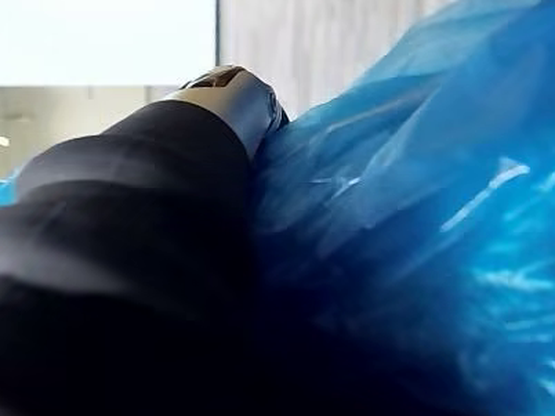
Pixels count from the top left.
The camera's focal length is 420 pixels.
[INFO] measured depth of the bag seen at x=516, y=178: 6.8 cm
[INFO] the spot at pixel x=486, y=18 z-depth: 7.8 cm
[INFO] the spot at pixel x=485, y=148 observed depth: 6.9 cm
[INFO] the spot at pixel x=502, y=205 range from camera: 6.8 cm
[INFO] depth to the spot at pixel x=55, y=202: 7.5 cm
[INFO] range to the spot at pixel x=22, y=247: 6.3 cm
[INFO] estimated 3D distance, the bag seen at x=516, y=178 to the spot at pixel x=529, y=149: 0.5 cm
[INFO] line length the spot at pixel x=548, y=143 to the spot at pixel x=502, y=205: 1.1 cm
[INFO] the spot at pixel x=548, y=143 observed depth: 6.7 cm
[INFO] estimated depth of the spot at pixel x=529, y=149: 6.7 cm
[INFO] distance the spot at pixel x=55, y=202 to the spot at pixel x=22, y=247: 1.4 cm
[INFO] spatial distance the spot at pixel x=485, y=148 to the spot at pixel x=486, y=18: 2.7 cm
